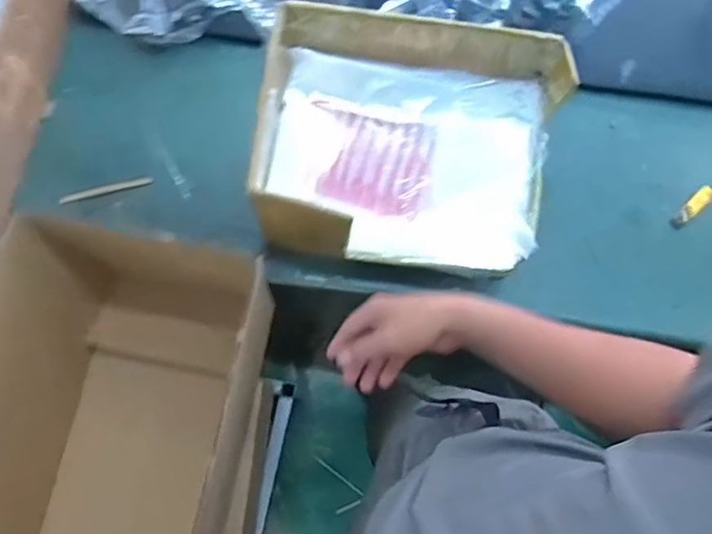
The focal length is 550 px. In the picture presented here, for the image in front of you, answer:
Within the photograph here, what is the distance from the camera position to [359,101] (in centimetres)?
92.4

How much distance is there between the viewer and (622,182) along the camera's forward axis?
1031 millimetres

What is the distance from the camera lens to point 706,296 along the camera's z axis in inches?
39.27

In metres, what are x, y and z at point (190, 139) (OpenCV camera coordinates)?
(-0.294, -0.225, 0.954)

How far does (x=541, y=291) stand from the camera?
4.042 feet

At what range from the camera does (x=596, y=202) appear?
1079mm

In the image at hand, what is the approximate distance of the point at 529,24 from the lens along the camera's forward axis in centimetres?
99.0

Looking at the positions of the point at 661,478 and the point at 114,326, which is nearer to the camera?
the point at 661,478

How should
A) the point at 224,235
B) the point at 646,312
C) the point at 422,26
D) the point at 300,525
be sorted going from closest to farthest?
the point at 422,26, the point at 224,235, the point at 646,312, the point at 300,525

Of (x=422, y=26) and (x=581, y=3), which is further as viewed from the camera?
(x=581, y=3)

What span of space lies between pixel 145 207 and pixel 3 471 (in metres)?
0.446

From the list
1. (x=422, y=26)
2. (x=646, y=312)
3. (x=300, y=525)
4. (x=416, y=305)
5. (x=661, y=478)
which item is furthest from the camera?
(x=300, y=525)

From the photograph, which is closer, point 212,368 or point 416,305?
point 416,305

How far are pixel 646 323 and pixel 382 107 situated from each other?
0.654m

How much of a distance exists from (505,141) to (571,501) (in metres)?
0.721

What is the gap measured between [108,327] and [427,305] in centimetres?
58.0

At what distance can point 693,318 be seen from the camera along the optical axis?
1.023 metres

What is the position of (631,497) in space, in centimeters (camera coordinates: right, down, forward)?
(11.9, 10.0, 25.1)

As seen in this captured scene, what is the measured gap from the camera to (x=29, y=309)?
0.734m

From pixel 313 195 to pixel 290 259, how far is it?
11.0 cm

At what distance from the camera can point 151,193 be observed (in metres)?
0.934

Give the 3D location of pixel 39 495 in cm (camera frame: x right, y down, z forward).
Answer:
(-50.6, 36.3, 85.6)

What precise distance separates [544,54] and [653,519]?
733 millimetres
